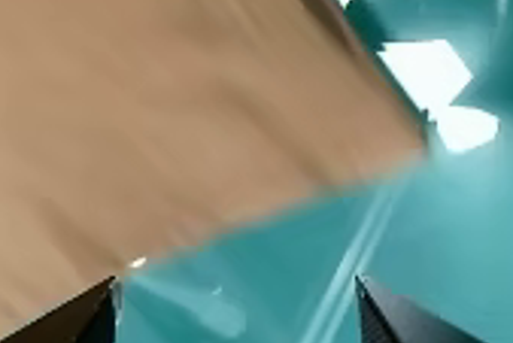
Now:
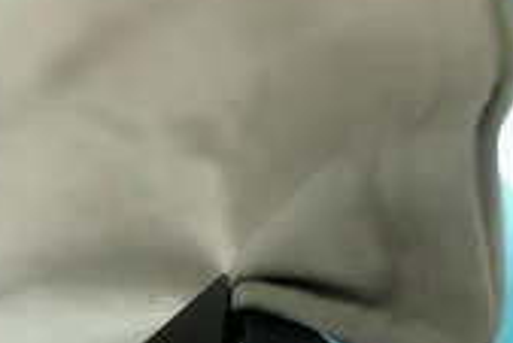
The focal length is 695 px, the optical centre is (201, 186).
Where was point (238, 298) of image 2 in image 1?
on the gripper
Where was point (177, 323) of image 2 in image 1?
on the gripper
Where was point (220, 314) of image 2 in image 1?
on the gripper
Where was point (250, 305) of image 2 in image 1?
on the gripper
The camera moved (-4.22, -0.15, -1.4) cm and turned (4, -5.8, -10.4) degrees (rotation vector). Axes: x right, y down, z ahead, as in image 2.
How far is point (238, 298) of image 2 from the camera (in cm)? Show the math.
Match in image 1: it moves with the camera, so can't triangulate
Depth by eye ~ 15.0 cm
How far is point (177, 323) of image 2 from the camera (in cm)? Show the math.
Match in image 1: it moves with the camera, so can't triangulate
Depth by eye ~ 13.5 cm
